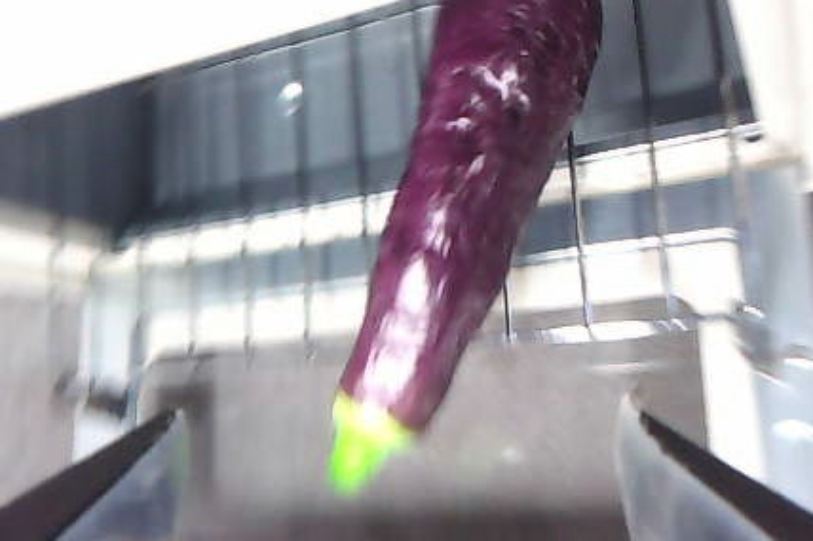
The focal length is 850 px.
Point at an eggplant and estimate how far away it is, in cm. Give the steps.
Location: (466, 200)
Opposite edges: (393, 200), (520, 234)
Apparent size = sqrt((520 - 393)^2 + (234 - 200)^2) = 131 px
Physical size ≈ 3.6 cm
Depth = focal length * physical size / apparent size = 850 * 3.6 / 131 = 23.4 cm
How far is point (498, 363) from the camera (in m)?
0.330
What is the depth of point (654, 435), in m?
0.121
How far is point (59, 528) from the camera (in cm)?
9.0
